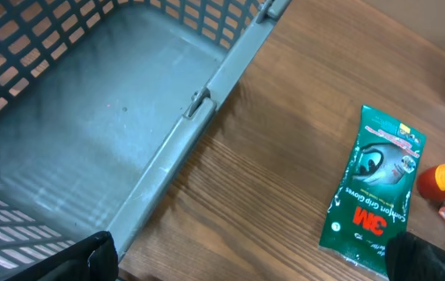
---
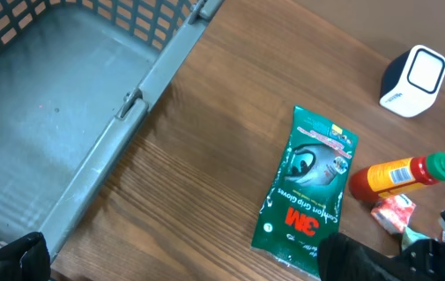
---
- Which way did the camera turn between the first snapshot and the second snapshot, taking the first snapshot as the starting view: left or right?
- right
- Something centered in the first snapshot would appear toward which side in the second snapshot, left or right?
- left
